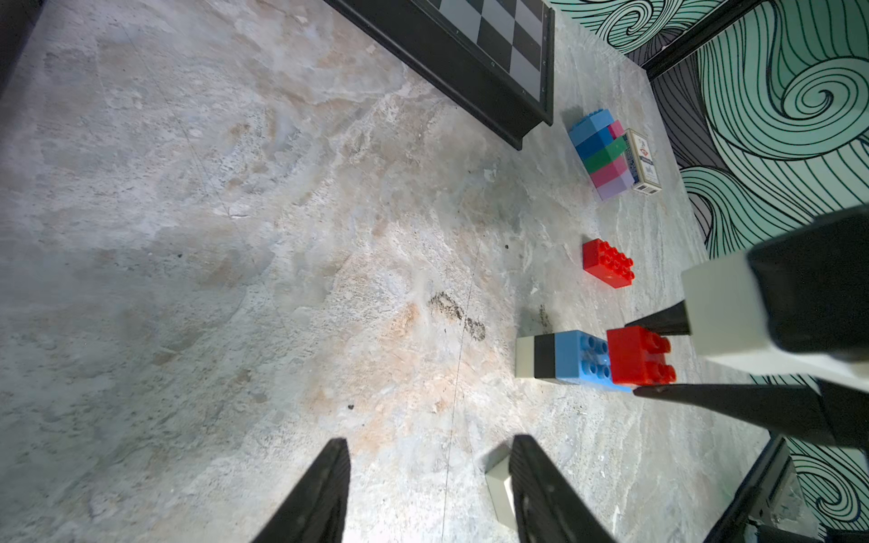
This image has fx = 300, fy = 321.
The alignment correction needed for the blue brick at pixel (599, 119) in the gripper's own frame is 0.22 m right and 0.08 m up.
The left/right displacement of the many-coloured brick block at pixel (638, 347) relative to the tool tip is 0.14 m right.
Along the gripper's pointing direction, the blue brick at pixel (599, 119) lies ahead of the fingertips by 0.37 m.
For the fingertips to be even with the many-coloured brick block at pixel (638, 347), the arm must advance 0.10 m.
